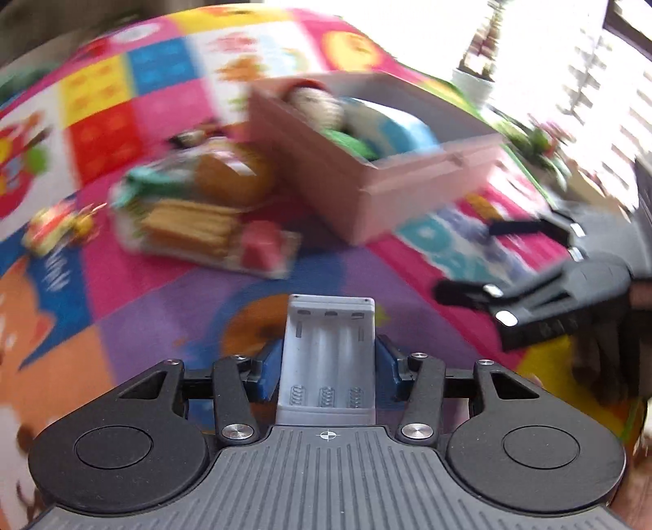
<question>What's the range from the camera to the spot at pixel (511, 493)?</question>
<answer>About 3.8 centimetres.</answer>
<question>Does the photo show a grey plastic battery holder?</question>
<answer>Yep.</answer>
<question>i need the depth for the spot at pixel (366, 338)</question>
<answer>About 13.4 centimetres.</answer>
